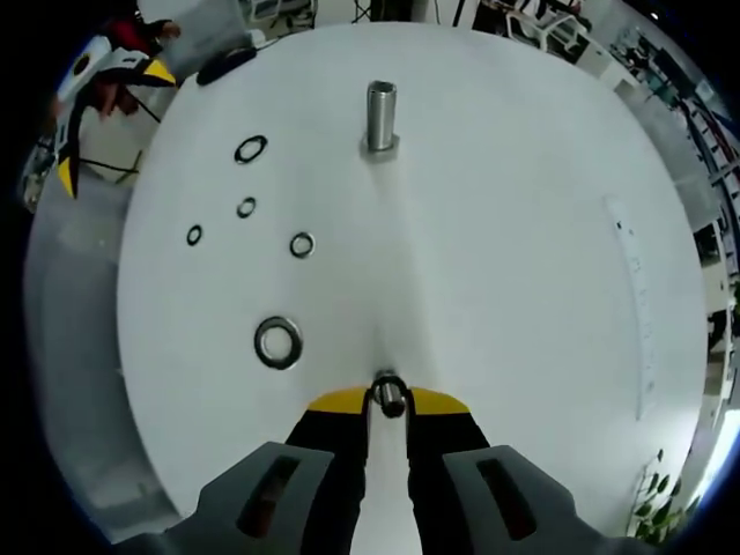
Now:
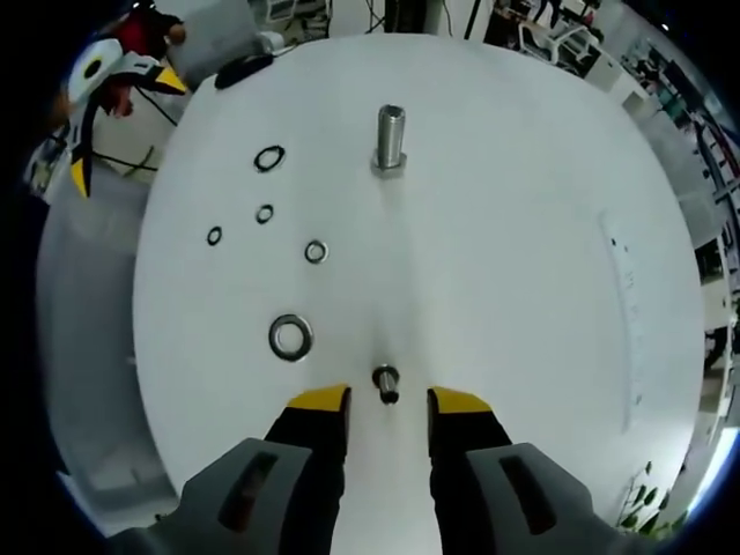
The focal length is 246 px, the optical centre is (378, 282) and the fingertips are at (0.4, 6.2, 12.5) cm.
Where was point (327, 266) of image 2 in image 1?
[315, 260]
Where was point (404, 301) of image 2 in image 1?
[402, 295]
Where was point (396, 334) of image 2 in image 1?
[395, 333]
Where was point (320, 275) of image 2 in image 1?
[307, 270]
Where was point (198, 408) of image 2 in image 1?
[188, 421]
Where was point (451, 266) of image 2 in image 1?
[452, 255]
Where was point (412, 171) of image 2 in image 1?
[404, 154]
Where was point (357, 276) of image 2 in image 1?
[349, 270]
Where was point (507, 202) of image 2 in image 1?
[507, 186]
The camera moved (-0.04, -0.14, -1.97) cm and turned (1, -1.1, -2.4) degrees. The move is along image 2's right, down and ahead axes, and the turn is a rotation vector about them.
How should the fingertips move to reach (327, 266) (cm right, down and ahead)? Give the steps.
Same point in image 1: (315, 260)
Lens distortion: small
Corrected for the turn = (315, 260) rotated by (-1, 1.1, 2.4) degrees = (321, 262)
Disparity in x = 321 - 327 = -6 px, too small to triangulate
Depth ≈ 18.5 cm
Right of the camera = (x - centre x) × depth / focal length = (327 - 378) × 18.5 / 246 = -3.8 cm
Down from the camera = (y - centre y) × depth / focal length = (266 - 282) × 18.5 / 246 = -1.2 cm
Offset = (right, down, depth) - fingertips = (-3.8, -1.2, 18.5) - (0.4, 6.2, 12.5) = (-4.2, -7.4, 6.0) cm
Between the fingers? no
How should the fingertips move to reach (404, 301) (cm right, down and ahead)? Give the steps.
Same point in image 1: (402, 295)
Lens distortion: small
Corrected for the turn = (402, 295) rotated by (-1, 1.1, 2.4) degrees = (406, 300)
Disparity in x = 406 - 404 = 2 px, too small to triangulate
Depth ≈ 18.1 cm
Right of the camera = (x - centre x) × depth / focal length = (404 - 378) × 18.1 / 246 = 1.9 cm
Down from the camera = (y - centre y) × depth / focal length = (301 - 282) × 18.1 / 246 = 1.4 cm
Offset = (right, down, depth) - fingertips = (1.9, 1.4, 18.1) - (0.4, 6.2, 12.5) = (1.5, -4.8, 5.6) cm
Between the fingers? no
